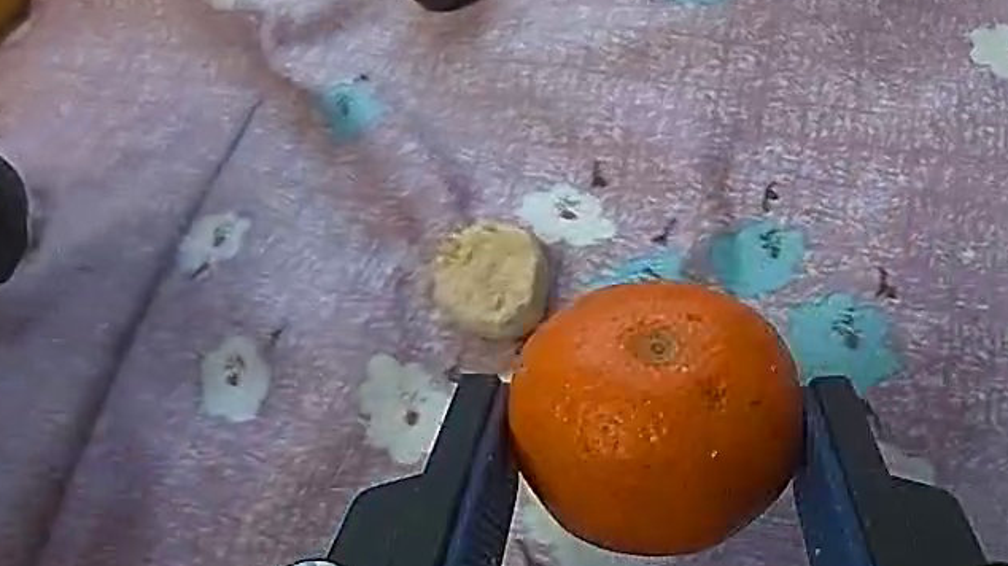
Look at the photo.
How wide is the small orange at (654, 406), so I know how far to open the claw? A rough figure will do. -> 0.03 m.
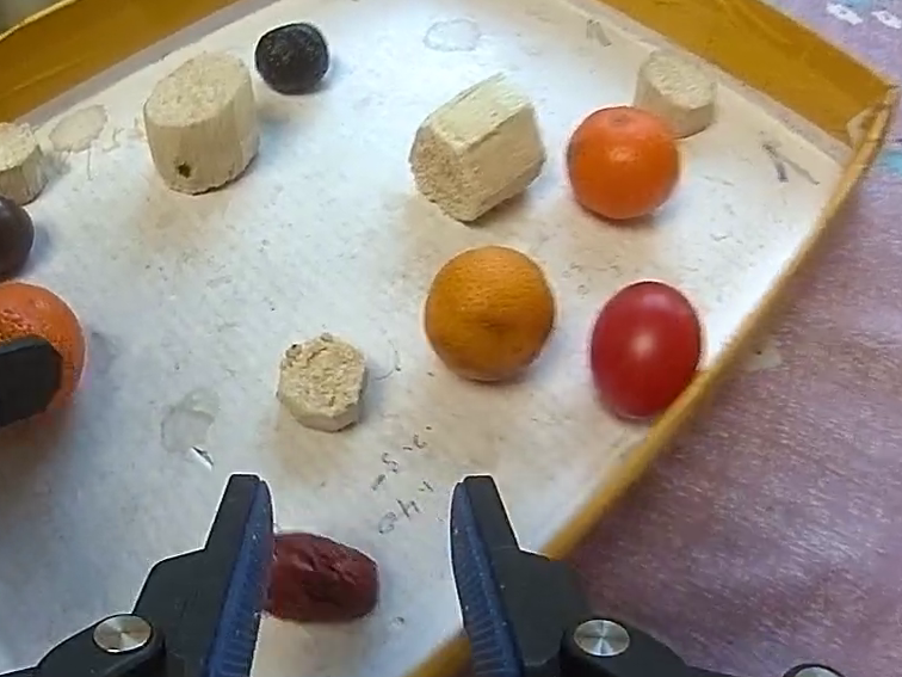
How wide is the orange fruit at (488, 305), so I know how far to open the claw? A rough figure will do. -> 0.03 m.
